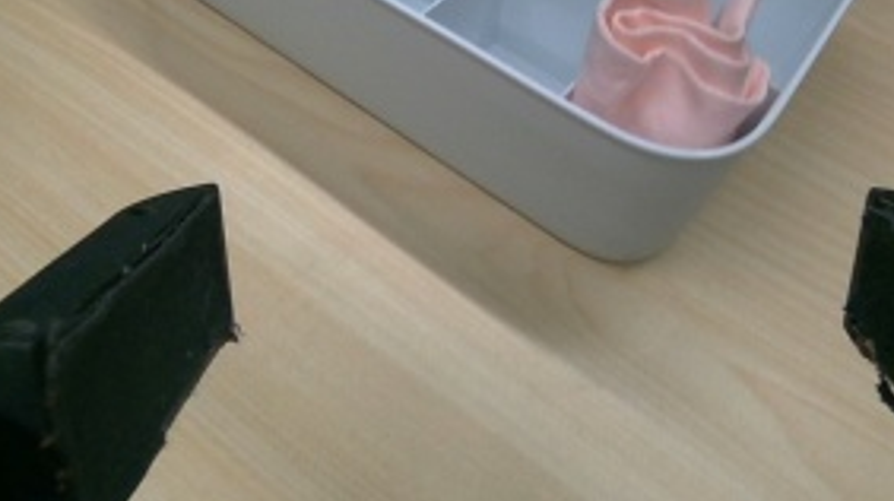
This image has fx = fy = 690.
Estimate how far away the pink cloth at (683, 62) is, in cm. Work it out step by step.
True size ≈ 5.8 cm
Endpoints: (587, 50), (770, 73)
Apparent size = √((770 − 587)² + (73 − 50)²) = 184 px
Distance from the camera = focal length × true size / apparent size = 690 × 5.8 / 184 = 21.8 cm
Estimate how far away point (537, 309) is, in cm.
25.2
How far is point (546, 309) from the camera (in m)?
0.25
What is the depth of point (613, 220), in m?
0.24
